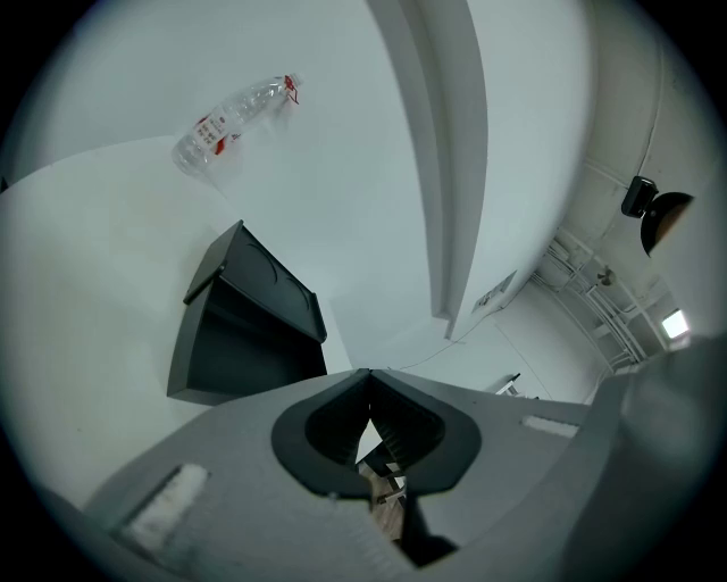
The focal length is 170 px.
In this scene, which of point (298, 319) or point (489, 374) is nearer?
point (298, 319)

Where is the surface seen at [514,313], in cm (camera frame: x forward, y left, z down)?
(175.2, -186.9, 31.6)

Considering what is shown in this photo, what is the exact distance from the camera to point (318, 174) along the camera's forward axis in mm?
407

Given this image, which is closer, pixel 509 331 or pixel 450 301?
pixel 450 301

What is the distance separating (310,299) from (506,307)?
2.396 meters

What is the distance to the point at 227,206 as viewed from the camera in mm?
339

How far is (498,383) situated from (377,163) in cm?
229.5

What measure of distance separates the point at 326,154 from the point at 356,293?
0.591 m

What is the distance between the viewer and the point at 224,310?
7.56 inches

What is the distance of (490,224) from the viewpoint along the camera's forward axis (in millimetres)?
590

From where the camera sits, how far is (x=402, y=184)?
516 millimetres

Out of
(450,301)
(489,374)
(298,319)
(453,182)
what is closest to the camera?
(298,319)

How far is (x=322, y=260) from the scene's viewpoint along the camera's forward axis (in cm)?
61.5

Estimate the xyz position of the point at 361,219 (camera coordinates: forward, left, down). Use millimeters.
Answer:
(560, 12, -232)

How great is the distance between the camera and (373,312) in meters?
1.011

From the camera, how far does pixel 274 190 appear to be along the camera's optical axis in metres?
0.389

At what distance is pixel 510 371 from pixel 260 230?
2491 mm
